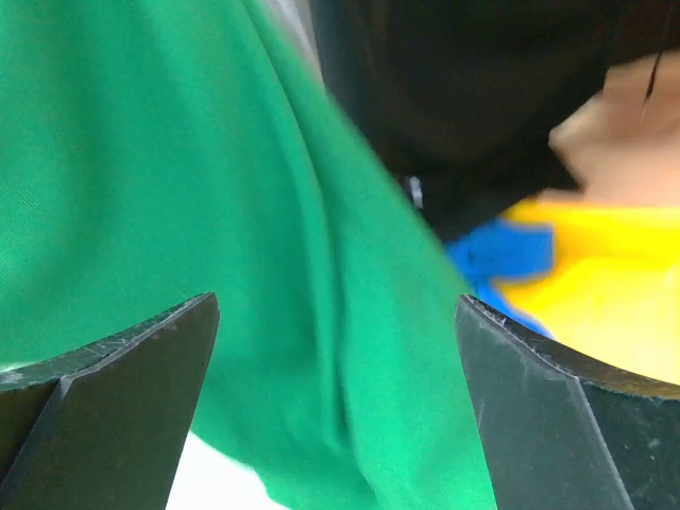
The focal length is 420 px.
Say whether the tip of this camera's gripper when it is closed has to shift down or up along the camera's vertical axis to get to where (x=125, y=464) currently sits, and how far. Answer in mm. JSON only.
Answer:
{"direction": "down", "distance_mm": 28}

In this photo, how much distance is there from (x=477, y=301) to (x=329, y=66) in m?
0.21

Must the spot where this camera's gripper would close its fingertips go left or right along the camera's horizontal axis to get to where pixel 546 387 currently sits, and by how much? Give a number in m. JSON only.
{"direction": "right", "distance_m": 0.044}

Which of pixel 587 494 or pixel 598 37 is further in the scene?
pixel 598 37

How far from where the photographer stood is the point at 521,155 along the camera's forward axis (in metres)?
0.44

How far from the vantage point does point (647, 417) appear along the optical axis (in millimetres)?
53

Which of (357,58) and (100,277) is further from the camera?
(357,58)

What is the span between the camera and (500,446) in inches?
4.11

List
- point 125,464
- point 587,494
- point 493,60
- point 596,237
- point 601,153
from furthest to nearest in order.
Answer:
point 601,153
point 596,237
point 493,60
point 125,464
point 587,494

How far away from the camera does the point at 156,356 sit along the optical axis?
0.346 ft

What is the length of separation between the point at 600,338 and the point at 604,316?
21 millimetres

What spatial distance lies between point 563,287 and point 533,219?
69 mm

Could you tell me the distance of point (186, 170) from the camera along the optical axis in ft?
0.65

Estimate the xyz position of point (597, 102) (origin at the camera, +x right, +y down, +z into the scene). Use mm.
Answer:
(294, -177, 487)

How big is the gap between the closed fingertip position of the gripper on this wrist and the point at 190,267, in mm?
96

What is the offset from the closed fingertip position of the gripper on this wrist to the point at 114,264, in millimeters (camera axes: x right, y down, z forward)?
(-108, -13, 51)

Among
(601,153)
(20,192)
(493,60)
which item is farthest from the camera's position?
(601,153)

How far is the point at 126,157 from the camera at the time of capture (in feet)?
0.63

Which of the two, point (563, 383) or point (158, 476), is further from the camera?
point (158, 476)

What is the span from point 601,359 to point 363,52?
303mm

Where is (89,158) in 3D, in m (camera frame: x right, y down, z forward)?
(-0.118, -0.043, 0.188)

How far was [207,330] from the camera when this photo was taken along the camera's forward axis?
5.59 inches

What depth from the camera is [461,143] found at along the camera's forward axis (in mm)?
380

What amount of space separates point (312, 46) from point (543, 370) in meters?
0.26

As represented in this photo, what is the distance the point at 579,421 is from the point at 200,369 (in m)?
0.11

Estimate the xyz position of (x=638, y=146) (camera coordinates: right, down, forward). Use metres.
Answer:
(0.307, -0.113, 0.438)

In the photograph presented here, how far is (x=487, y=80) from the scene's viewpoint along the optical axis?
0.34 metres
